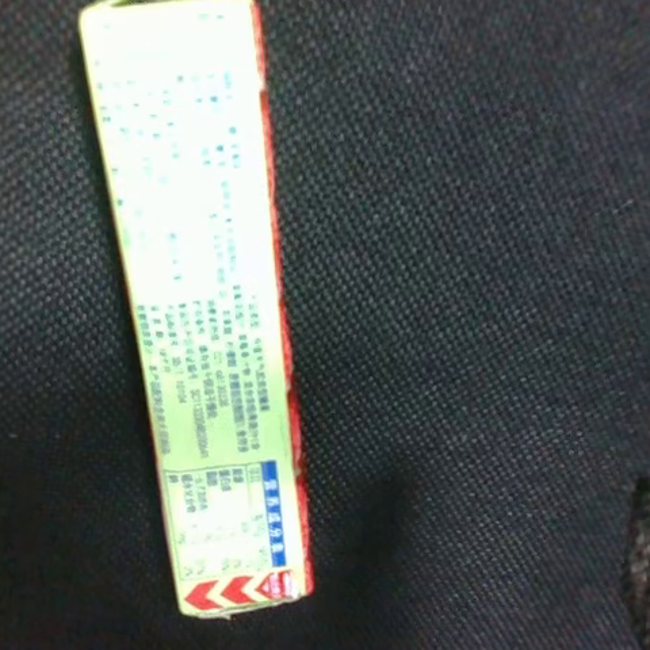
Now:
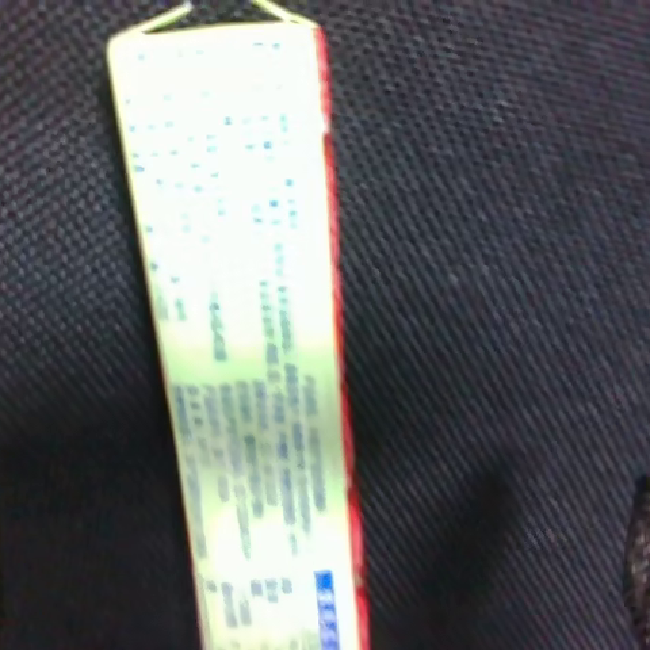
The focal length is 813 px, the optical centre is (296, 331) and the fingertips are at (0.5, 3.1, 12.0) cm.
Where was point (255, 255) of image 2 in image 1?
[205, 193]
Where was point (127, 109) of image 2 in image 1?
[96, 69]
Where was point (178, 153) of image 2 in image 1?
[139, 106]
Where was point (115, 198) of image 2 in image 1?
[84, 148]
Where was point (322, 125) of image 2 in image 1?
[259, 83]
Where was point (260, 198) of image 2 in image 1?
[208, 143]
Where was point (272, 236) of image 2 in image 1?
[219, 175]
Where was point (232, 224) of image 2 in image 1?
[185, 166]
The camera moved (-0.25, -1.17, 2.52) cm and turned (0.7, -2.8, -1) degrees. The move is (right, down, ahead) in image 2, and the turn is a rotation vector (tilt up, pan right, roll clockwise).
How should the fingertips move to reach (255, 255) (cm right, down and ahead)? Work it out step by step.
In image 1: (205, 193)
Lens distortion: small
Without the rotation = (205, 193) rotated by (-0.7, 2.8, 1) degrees = (247, 203)
Shift in y = 203 − 255 = -52 px
Pixels from centre = 203 − 331 = -128 px
Depth = (focal length × move down − pixels from centre × move ahead) ÷ shift = (813 × (-1.17) − (-128) × 2.52) ÷ (-52) = (-951.21 − (-322.56)) ÷ (-52) = -628.65 ÷ (-52) = 12.1 cm
Right of the camera = (x − centre x) × depth ÷ focal length = (255 − 296) × 12.1 ÷ 813 = -0.6 cm
Down from the camera = (y − centre y) × depth ÷ focal length = (255 − 331) × 12.1 ÷ 813 = -1.1 cm
From the fingertips = (right, down, depth) − fingertips = (-0.6, -1.1, 12.1) − (0.5, 3.1, 12.0) = (-1.1, -4.2, 0.1) cm
If I closed now, would that point be between the fingertips? no
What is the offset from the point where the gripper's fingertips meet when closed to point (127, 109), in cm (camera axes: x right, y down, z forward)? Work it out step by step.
In image 1: (96, 69)
Lens distortion: small
Without the rotation = (96, 69) rotated by (-0.7, 2.8, 1) degrees = (143, 80)
Shift in y = 80 − 109 = -29 px
Pixels from centre = 80 − 331 = -251 px
Depth = (focal length × move down − pixels from centre × move ahead) ÷ shift = (813 × (-1.17) − (-251) × 2.52) ÷ (-29) = (-951.21 − (-632.52)) ÷ (-29) = -318.69 ÷ (-29) = 11.0 cm
Right of the camera = (x − centre x) × depth ÷ focal length = (127 − 296) × 11.0 ÷ 813 = -2.3 cm
Down from the camera = (y − centre y) × depth ÷ focal length = (109 − 331) × 11.0 ÷ 813 = -3.0 cm
From the fingertips = (right, down, depth) − fingertips = (-2.3, -3.0, 11.0) − (0.5, 3.1, 12.0) = (-2.8, -6.1, -1.0) cm
If I closed now, would that point be between the fingertips? no
